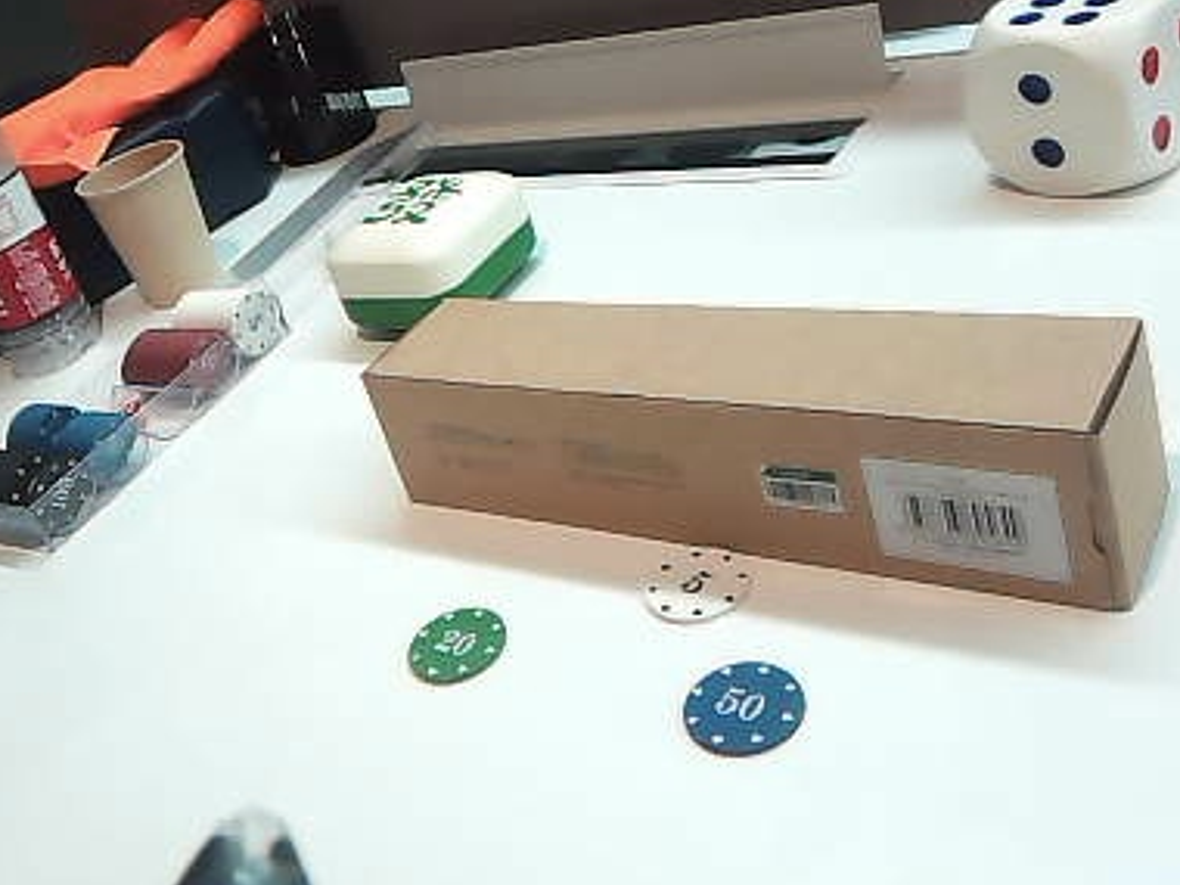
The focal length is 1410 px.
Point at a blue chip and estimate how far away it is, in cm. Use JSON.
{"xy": [746, 706], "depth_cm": 44.9}
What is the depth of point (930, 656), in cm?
44.4
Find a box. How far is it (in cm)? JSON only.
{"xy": [979, 451], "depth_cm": 43.4}
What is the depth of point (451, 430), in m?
0.581
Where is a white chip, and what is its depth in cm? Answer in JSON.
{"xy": [697, 582], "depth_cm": 50.9}
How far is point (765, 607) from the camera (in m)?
0.489
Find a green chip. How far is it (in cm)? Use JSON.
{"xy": [458, 644], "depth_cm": 52.5}
